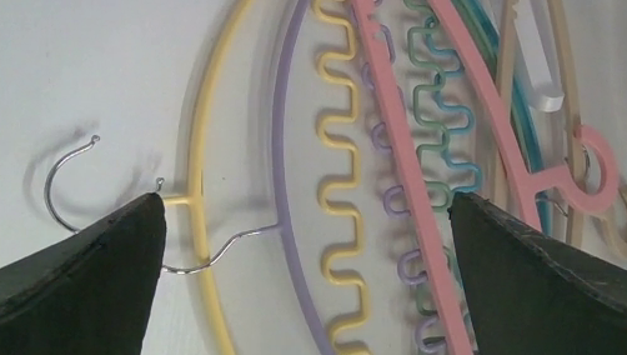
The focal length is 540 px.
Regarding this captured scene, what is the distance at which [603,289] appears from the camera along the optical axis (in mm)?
82

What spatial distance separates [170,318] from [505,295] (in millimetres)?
244

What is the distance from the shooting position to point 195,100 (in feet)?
1.111

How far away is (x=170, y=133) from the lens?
0.328m

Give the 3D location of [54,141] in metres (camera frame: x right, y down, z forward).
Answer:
(-0.144, -0.020, 0.296)

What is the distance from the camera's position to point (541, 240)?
4.21 inches

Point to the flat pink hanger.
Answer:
(472,59)

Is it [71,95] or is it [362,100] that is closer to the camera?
[71,95]

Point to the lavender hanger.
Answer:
(280, 125)

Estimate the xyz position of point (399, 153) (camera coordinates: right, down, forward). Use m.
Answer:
(0.063, -0.019, 0.399)

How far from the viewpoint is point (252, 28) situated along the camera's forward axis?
364mm

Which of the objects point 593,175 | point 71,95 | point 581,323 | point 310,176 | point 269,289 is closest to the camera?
point 581,323

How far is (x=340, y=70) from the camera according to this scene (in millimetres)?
394

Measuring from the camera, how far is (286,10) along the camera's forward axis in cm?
37.9

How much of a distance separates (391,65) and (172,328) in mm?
242

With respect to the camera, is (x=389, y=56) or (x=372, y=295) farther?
(x=389, y=56)

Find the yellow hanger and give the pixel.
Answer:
(205,110)

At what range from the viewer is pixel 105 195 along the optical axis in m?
0.306

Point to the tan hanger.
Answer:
(563,33)

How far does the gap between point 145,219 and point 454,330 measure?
305 millimetres

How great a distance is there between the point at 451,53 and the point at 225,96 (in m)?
0.205
